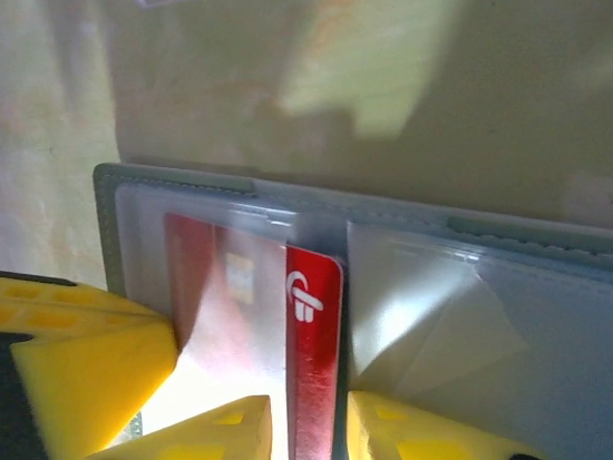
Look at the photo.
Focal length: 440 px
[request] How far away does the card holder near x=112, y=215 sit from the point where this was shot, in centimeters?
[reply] About 13.1 centimeters from the camera.
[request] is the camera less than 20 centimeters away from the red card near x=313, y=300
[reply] Yes
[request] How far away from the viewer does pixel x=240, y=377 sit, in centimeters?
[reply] Depth: 11.0 centimeters.
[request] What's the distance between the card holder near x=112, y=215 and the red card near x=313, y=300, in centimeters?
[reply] Roughly 7.7 centimeters.
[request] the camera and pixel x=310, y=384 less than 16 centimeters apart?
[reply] Yes
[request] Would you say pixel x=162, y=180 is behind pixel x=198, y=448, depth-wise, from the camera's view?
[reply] Yes
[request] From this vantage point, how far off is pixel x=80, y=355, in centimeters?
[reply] Depth: 9.4 centimeters.
